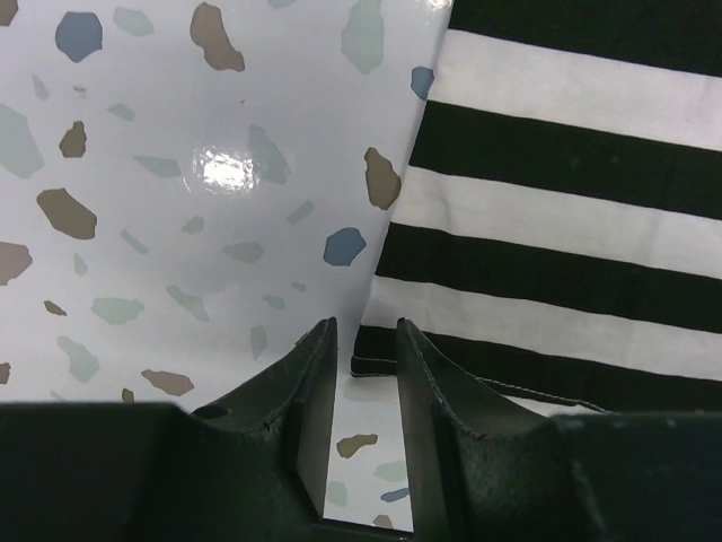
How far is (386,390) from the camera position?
6.86 inches

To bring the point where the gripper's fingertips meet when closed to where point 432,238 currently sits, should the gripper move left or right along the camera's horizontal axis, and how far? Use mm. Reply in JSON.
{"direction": "right", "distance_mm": 22}

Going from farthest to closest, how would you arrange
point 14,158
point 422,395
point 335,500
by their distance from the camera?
point 335,500
point 14,158
point 422,395

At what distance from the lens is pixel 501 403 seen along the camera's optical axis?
0.260 feet

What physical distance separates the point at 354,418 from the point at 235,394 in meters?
0.103

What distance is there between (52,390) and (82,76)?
0.129 metres

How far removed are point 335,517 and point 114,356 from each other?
0.122m

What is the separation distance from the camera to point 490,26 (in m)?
0.121

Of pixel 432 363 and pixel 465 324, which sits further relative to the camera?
pixel 465 324

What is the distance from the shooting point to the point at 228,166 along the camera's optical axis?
142 millimetres

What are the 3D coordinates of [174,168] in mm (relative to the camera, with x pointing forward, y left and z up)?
(143, 64, 35)

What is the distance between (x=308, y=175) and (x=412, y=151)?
34mm

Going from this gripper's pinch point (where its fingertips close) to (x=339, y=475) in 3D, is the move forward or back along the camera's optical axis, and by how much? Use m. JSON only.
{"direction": "forward", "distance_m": 0.045}

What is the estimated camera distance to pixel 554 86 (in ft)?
0.414

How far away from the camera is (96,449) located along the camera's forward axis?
1.25 inches

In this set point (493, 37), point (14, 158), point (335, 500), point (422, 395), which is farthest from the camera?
point (335, 500)

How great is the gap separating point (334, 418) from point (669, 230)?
13.8cm

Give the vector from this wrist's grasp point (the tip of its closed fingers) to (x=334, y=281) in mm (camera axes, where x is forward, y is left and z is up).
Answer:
(7, 11, 17)

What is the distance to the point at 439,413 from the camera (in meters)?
0.073

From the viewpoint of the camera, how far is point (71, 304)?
0.549ft

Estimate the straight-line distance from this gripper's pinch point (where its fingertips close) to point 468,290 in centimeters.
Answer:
3.8

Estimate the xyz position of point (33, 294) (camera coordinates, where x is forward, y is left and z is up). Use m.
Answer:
(0.167, 0.128, -0.006)

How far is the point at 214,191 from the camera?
0.478 ft

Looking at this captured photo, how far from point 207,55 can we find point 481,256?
0.344 ft

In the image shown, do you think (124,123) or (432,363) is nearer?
(432,363)

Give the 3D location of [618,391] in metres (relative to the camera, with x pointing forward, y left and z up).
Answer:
(0.167, -0.094, -0.043)

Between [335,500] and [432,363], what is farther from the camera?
[335,500]
